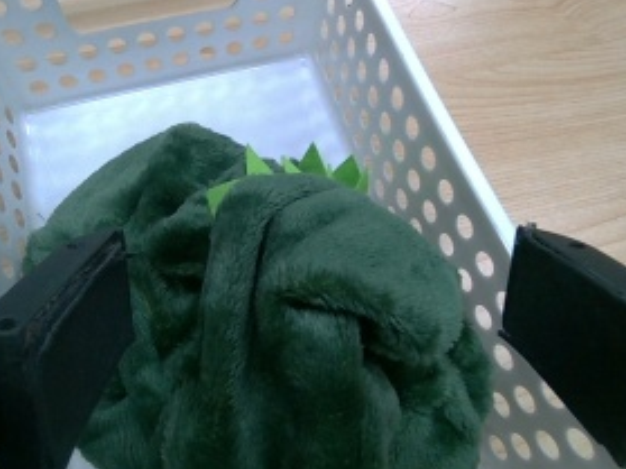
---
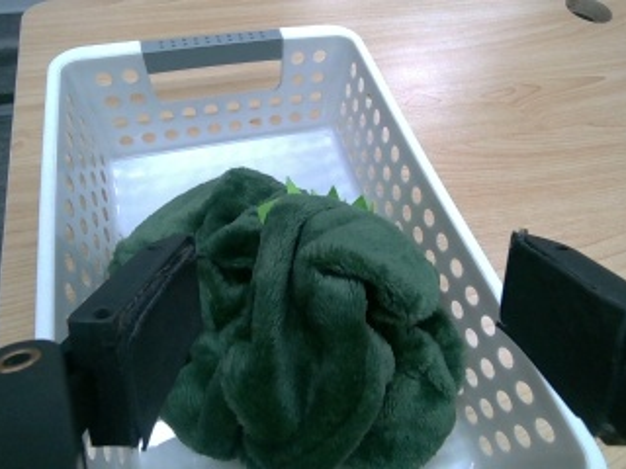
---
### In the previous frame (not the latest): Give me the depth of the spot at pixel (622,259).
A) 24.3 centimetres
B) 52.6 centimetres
A) 24.3 centimetres

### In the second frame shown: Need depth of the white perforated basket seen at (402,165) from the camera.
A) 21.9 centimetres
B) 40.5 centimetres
A) 21.9 centimetres

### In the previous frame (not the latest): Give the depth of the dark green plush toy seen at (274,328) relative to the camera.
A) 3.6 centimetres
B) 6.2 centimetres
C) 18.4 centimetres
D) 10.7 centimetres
D) 10.7 centimetres

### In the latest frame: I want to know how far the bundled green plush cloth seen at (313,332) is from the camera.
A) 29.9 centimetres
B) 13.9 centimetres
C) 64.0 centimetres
B) 13.9 centimetres

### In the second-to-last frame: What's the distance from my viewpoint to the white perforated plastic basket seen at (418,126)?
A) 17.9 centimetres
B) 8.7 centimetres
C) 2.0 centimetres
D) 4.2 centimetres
A) 17.9 centimetres

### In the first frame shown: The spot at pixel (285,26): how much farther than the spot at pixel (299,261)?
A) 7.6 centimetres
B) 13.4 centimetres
B) 13.4 centimetres

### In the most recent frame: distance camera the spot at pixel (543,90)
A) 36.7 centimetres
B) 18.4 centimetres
A) 36.7 centimetres

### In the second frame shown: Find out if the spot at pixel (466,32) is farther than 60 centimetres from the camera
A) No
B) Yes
A) No

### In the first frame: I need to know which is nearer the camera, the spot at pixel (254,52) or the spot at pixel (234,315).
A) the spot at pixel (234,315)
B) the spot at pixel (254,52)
A) the spot at pixel (234,315)

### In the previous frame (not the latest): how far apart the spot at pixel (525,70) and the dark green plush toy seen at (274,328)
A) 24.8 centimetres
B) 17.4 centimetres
A) 24.8 centimetres

